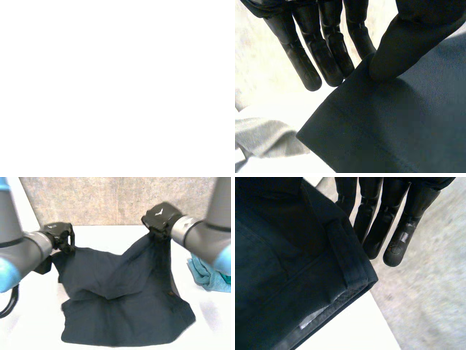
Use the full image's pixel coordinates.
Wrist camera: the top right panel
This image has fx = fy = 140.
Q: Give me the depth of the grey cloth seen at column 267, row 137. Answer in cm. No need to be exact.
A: 33 cm
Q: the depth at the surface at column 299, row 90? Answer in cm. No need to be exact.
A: 68 cm
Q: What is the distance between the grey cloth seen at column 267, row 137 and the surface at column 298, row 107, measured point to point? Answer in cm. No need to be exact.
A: 22 cm
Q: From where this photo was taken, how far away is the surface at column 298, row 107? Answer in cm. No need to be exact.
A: 55 cm
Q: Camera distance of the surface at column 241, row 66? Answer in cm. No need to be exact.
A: 58 cm
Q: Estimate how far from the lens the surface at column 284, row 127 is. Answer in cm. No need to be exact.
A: 33 cm
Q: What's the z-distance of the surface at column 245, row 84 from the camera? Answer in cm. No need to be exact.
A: 61 cm
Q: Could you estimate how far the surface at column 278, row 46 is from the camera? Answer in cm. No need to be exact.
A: 59 cm
